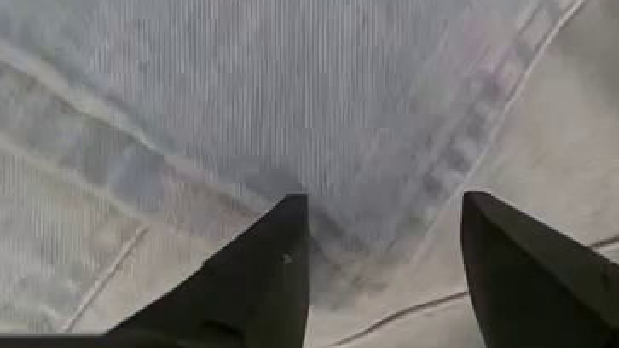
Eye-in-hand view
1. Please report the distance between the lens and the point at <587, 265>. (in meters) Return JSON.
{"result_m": 0.073}
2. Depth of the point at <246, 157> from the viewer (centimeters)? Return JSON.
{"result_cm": 12.2}
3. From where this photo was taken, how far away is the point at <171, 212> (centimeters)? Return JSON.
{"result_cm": 12.5}
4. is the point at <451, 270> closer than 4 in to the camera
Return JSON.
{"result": false}
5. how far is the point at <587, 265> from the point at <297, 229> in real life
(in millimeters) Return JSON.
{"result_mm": 42}
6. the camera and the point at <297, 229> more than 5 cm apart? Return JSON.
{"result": true}
